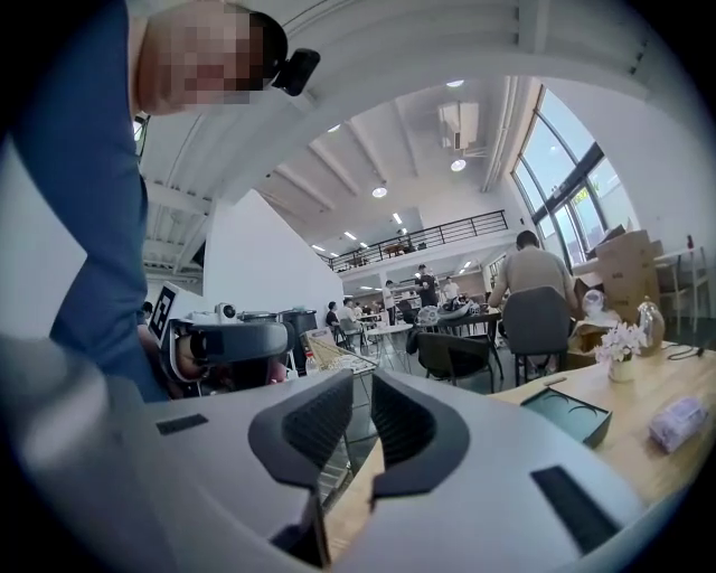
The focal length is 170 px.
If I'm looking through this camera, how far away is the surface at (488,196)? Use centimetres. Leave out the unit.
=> 533.2
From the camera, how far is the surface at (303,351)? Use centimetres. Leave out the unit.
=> 257.0
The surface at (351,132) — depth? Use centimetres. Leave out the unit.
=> 414.9
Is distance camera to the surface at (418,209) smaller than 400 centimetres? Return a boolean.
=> false
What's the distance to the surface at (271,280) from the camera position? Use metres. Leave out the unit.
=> 2.713
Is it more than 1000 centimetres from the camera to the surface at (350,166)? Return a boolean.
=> false
